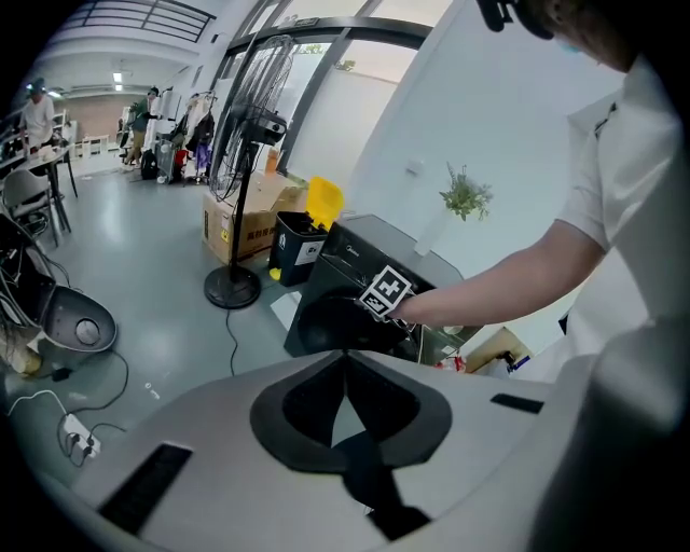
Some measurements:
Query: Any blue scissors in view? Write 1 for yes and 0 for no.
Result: 0
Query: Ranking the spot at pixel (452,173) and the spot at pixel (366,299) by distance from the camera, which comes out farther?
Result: spot at pixel (452,173)
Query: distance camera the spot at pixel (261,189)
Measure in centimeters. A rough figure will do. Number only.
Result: 123
